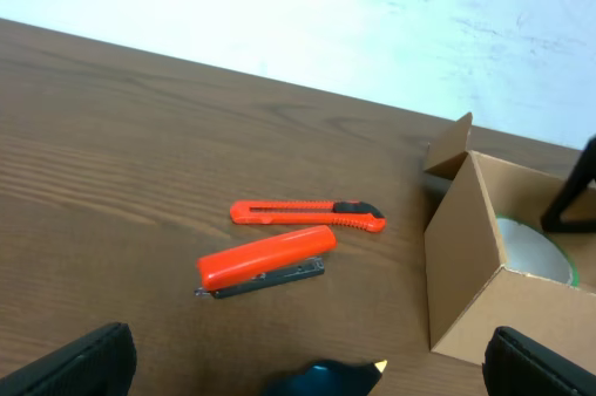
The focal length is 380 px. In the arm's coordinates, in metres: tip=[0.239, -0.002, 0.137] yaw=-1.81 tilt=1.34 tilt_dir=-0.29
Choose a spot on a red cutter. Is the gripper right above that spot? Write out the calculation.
Red cutter: pixel (353, 214)
Going straight down, the gripper lands: below the image
Offset right in the image ≈ 0.074 m
Offset up in the image ≈ 0.225 m
Image right, in the arm's axes = (cos(yaw), sin(yaw)) = (cos(-1.81), sin(-1.81)) = (-0.237, -0.972)
Image up, in the arm's axes = (-sin(yaw), cos(yaw)) = (0.972, -0.237)
Move = offset right × image right + offset up × image up = 0.074 × (-0.237, -0.972) + 0.225 × (0.972, -0.237) = (0.201, -0.125) m
Goal = tip + move = (0.239, -0.002) + (0.201, -0.125) = (0.440, -0.127) m
Distance to move = √(0.201² + (-0.125)²) = 0.237 m
Lined up (within 0.02 m)? 0.237 ≥ 0.02, so no
